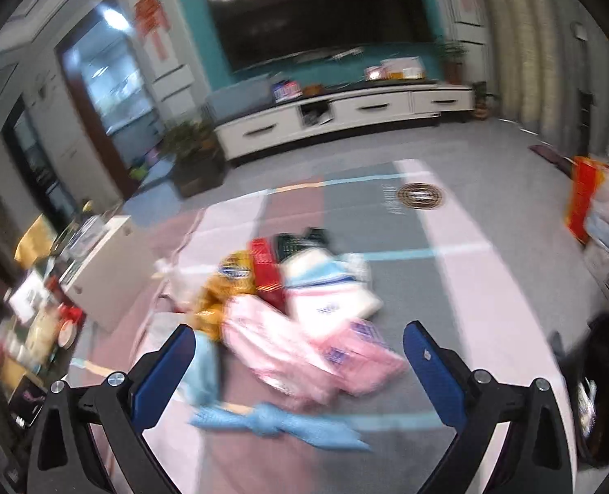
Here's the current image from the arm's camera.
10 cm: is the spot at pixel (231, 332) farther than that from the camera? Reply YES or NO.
YES
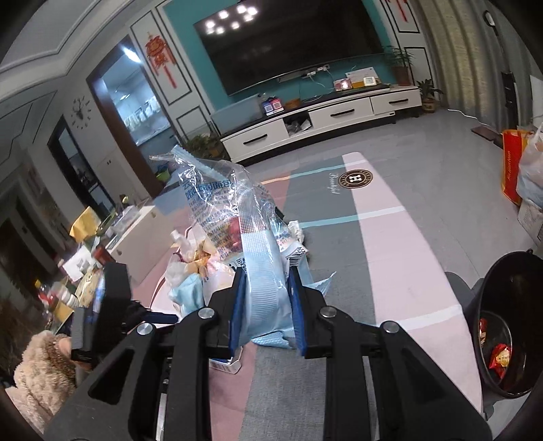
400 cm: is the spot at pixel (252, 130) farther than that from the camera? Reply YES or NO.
NO
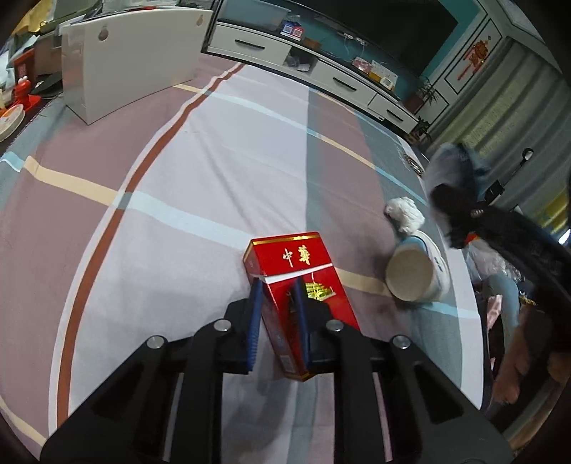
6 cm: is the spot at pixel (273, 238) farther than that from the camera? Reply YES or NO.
YES
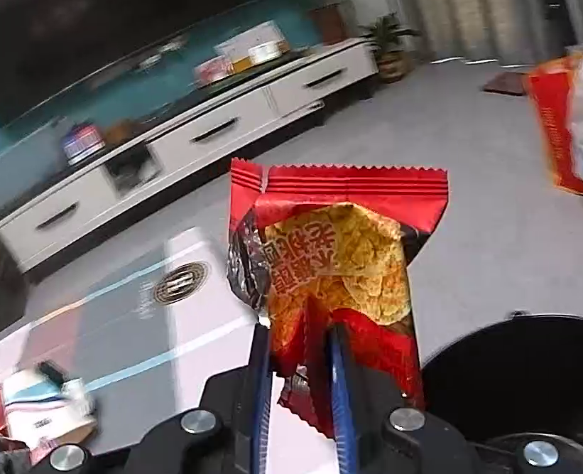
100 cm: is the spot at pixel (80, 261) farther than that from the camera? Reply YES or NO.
YES
